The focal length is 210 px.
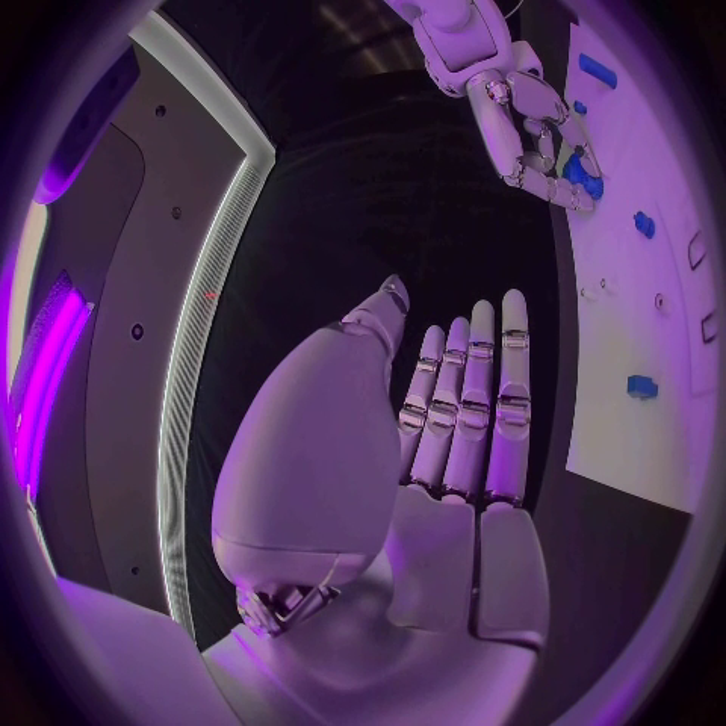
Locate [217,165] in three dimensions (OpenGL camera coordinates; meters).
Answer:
(-1.012, 1.070, -0.915)

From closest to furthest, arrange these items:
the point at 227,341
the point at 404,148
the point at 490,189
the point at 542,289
the point at 542,289
the point at 490,189
the point at 404,148
the point at 227,341

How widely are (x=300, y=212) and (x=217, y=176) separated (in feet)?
2.481

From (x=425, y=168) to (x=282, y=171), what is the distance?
1061 millimetres

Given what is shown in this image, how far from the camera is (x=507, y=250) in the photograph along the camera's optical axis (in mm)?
522

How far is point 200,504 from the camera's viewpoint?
0.828 metres

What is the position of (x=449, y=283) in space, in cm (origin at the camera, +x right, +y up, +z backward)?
(25.6, 19.5, -58.2)

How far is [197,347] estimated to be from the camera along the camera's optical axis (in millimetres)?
1002

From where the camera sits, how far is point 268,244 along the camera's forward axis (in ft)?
3.213

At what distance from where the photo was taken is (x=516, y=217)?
0.521 meters

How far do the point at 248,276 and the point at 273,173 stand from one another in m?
0.802

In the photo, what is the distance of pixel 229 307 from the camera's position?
3.324ft

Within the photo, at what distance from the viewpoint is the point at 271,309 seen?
851 mm

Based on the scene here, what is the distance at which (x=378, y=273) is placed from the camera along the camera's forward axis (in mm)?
681

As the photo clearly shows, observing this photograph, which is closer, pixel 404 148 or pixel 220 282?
pixel 404 148

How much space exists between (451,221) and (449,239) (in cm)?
6.7

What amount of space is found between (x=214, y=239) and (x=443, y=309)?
137.5 cm

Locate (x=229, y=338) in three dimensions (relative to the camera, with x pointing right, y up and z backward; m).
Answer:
(-0.735, 0.107, -0.952)

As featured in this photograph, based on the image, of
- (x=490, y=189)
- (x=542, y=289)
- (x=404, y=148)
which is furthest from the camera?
(x=404, y=148)

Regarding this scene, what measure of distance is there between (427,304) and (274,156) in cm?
160.6

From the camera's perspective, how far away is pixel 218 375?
3.061ft

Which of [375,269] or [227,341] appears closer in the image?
[375,269]

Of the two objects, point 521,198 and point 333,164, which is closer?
point 521,198
